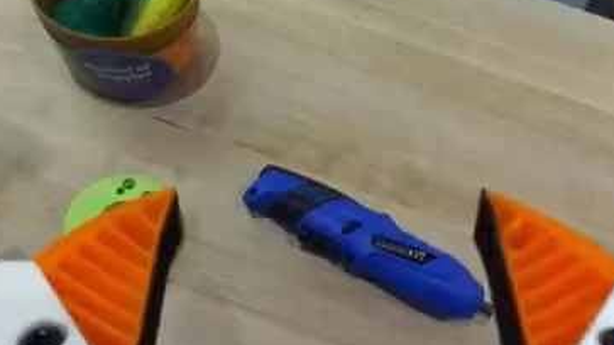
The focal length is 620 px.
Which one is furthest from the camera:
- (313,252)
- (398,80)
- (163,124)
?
(398,80)

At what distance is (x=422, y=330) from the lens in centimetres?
49.5

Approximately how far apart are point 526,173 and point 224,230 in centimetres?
28.6

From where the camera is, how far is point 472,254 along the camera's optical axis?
53.0 cm

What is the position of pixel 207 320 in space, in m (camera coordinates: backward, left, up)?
(-0.481, 0.077, -0.114)

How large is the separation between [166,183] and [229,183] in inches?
2.08

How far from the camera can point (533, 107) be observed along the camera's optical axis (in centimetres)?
61.4

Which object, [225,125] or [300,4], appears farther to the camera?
[300,4]

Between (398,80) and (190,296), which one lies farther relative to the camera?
(398,80)

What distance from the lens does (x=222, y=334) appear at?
478mm

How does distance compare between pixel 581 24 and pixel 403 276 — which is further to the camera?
pixel 581 24

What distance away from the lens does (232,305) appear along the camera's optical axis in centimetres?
48.8

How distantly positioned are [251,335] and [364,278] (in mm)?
102

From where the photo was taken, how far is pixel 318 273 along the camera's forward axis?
509 millimetres

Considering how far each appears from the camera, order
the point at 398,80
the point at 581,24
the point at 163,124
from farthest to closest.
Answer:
the point at 581,24
the point at 398,80
the point at 163,124

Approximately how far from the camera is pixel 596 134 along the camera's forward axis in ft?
1.993

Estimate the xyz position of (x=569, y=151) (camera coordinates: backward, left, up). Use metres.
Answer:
(-0.594, -0.254, 0.021)

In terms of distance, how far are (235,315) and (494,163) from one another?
0.910 ft

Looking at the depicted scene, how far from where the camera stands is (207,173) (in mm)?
541

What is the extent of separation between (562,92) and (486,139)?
0.361ft

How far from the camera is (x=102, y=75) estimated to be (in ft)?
1.702

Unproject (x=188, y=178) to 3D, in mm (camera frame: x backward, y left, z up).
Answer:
(-536, 102, -5)

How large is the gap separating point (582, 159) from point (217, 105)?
0.353m
